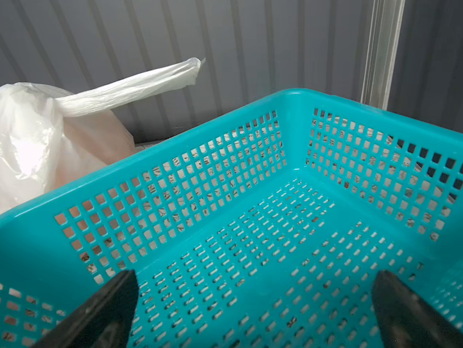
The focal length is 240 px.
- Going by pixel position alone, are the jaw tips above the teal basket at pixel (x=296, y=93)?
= no
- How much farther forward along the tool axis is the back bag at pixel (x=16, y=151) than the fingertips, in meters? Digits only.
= 0.12
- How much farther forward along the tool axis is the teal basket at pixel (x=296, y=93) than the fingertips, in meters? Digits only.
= 0.24
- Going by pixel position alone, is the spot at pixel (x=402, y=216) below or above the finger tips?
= above
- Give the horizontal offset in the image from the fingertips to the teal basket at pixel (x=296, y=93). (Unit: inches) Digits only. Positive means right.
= +2
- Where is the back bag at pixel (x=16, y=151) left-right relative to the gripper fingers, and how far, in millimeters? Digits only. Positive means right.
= -211
